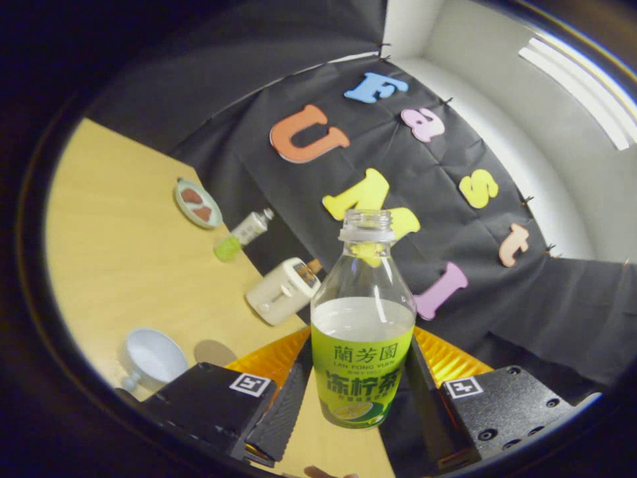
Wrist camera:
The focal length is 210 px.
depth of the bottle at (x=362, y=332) 9.8 cm.
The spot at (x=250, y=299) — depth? The camera is 53.3 cm from the spot at (x=250, y=299).
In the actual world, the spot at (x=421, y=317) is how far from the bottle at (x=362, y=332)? Just about 87.8 cm.
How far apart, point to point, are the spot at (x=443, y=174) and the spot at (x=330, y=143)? Roughly 54.8 cm in a straight line.
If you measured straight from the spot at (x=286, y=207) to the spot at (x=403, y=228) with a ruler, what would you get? Roughly 48.8 cm.
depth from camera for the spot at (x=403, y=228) That's 83.5 cm.
